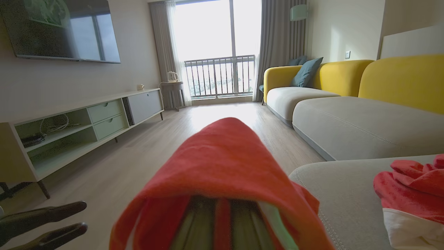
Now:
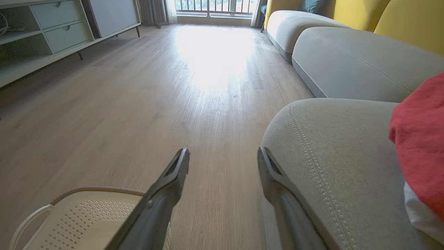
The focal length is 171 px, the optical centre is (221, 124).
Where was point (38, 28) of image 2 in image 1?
[90, 123]
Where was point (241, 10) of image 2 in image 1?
[243, 90]
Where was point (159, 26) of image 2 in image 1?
[177, 109]
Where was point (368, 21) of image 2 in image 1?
[351, 88]
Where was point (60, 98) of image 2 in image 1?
[99, 177]
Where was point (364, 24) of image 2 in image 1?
[348, 91]
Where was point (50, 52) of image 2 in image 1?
[95, 140]
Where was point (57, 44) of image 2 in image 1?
[101, 133]
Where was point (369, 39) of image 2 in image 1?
[354, 104]
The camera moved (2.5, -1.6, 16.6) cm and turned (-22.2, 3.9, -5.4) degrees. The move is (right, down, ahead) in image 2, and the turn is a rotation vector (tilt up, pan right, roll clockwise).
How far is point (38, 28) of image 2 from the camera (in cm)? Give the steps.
In image 1: (90, 123)
Lens distortion: too large to triangulate
Depth ≈ 100.8 cm
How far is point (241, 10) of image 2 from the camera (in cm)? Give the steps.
In image 1: (243, 90)
Lens distortion: small
Corrected for the turn = (243, 90) rotated by (22.2, -3.9, 5.4) degrees = (241, 14)
Parallax in y = 14 - 10 = 4 px, too small to triangulate
Depth ≈ 315.9 cm
